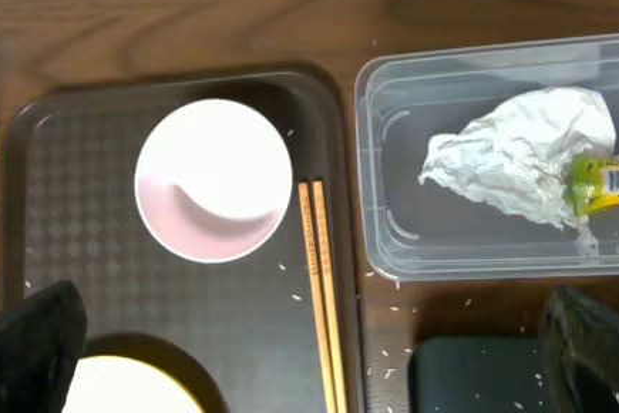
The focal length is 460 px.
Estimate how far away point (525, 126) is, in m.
0.34
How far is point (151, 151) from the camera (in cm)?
34.9
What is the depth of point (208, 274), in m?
0.38
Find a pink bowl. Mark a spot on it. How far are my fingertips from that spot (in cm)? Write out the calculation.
Where the fingertips would meet: pixel (305, 324), depth ~ 9.5 cm
Pink bowl: pixel (214, 164), depth ~ 37.8 cm
Forward = object depth - fingertip depth = 37.8 - 9.5 = 28.3 cm
Right of the fingertips ~ -7.5 cm
Down from the fingertips ~ -2.7 cm
Distance = sqrt(forward**2 + right**2 + down**2) = sqrt(28.3**2 + (-7.5)**2 + (-2.7)**2) = 29.4 cm
